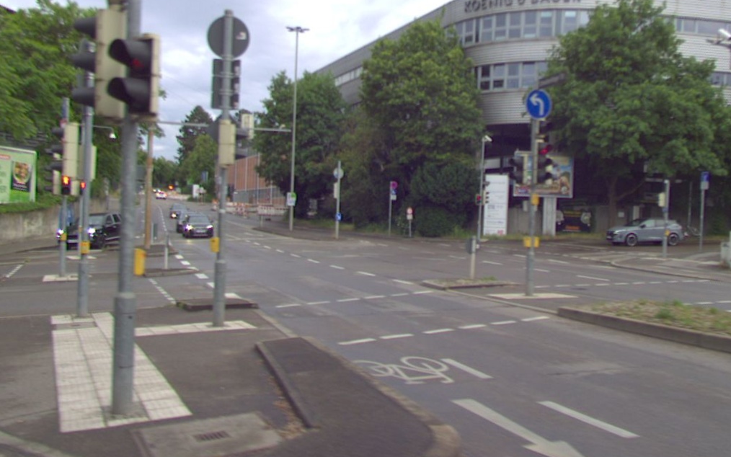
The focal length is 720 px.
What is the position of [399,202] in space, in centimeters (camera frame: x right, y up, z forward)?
(264, 194, 5428)

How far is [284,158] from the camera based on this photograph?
74.3 meters

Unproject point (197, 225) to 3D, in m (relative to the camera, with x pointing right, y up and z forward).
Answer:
(-10.16, 0.18, 44.01)

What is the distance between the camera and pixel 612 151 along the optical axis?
41.7 metres

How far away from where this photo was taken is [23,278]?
22.2m

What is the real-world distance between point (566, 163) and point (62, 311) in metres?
38.6

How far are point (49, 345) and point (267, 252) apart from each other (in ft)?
77.3

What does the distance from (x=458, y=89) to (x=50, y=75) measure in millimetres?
26022

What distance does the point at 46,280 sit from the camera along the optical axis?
70.6ft

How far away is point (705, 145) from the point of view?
4133 centimetres

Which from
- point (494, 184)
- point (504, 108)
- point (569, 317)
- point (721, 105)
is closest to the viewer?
point (569, 317)

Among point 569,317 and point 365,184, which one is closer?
point 569,317

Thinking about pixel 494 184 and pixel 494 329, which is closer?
pixel 494 329

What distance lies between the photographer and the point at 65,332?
34.3 feet

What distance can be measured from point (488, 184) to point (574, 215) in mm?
8007

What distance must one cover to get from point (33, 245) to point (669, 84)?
126 feet

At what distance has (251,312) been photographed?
40.2ft

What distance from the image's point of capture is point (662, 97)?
40.5 m

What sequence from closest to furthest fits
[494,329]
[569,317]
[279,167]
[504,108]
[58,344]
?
[58,344]
[494,329]
[569,317]
[504,108]
[279,167]

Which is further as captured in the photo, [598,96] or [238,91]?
[598,96]

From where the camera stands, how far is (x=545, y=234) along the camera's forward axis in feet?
154

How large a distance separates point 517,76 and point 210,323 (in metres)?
43.2

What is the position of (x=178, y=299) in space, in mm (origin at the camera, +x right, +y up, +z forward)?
(-3909, -1444, 15280)
